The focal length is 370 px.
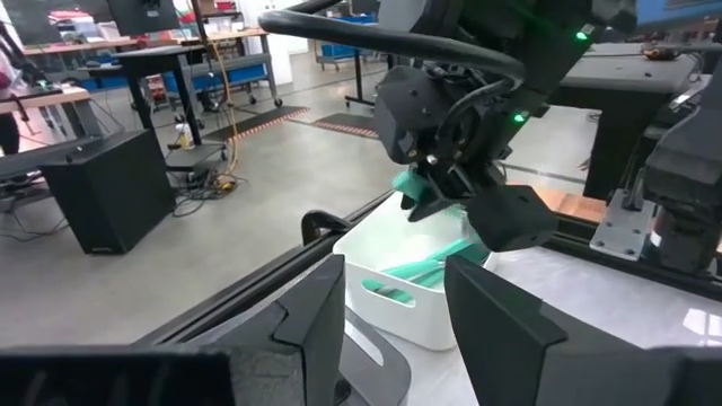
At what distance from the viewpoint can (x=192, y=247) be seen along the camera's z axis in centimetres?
211.5

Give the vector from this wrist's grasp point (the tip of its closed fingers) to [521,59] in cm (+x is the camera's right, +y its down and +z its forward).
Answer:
(8.3, -10.6, 10.6)

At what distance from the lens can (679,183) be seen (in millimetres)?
350

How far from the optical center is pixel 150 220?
2.33 metres

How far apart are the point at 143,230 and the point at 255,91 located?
140.36 inches

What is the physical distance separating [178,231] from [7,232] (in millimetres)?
1243

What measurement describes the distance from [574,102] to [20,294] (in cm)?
252.6

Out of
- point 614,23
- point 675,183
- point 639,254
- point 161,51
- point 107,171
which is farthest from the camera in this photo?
point 161,51

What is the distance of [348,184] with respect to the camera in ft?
8.88

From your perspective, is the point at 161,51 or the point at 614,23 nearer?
the point at 614,23

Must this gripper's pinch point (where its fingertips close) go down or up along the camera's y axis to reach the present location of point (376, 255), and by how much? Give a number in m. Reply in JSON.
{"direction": "down", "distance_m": 0.042}

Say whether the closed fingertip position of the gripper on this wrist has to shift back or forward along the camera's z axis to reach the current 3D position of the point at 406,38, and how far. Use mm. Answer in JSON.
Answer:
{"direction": "forward", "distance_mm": 24}

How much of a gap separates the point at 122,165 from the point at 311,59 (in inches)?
198.20

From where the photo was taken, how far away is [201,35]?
280.2 centimetres

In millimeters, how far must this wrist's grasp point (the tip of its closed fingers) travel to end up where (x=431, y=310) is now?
219

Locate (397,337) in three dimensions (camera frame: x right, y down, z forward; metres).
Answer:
(0.033, 0.130, 0.359)

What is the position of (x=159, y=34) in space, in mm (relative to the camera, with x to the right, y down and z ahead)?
(-1664, -1396, 2942)

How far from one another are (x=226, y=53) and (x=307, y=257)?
485.6 cm

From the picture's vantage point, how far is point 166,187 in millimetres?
2501

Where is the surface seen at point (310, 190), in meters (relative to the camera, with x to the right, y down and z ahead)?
(-0.390, -0.117, 2.675)

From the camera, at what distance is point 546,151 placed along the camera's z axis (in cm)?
285.0

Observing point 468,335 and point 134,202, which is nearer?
point 468,335

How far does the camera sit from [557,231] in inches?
19.05

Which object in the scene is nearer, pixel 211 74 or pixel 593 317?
pixel 593 317

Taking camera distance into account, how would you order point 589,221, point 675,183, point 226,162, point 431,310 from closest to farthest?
point 431,310
point 675,183
point 589,221
point 226,162

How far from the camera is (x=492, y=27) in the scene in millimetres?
195

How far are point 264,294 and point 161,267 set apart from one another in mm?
1826
